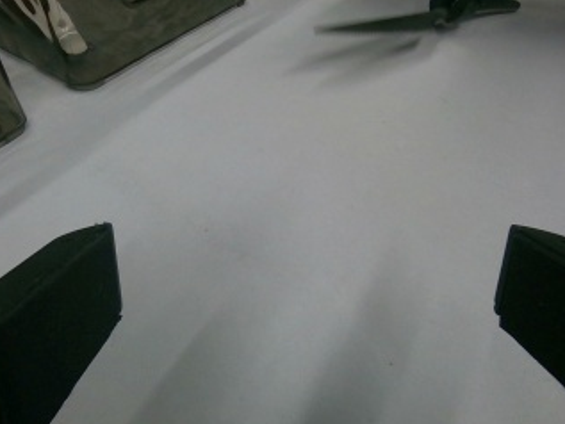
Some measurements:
Q: the surface at (32,344) vs the knife at (380,24), which is further away
A: knife at (380,24)
Q: quick q: the surface at (177,335) under 9 cm from the cam? Reply YES or NO.
A: NO
Q: Which of the surface at (400,228) and the surface at (460,364) is the camera farther from?
A: surface at (400,228)
Q: The surface at (270,291) — depth? Use cm. Leave out the unit.
A: 13.9
